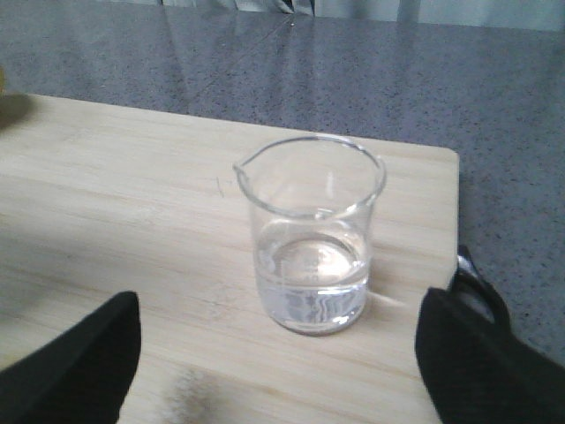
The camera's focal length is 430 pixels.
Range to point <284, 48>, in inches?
It's about 18.8 in away.

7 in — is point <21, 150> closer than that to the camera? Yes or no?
No

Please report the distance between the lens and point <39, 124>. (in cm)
It's about 30.7 cm away.

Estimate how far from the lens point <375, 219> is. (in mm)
214 mm, roughly.

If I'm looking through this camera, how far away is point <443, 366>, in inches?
Point <443, 366> sits about 4.1 in away.

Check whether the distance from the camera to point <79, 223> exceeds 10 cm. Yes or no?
Yes

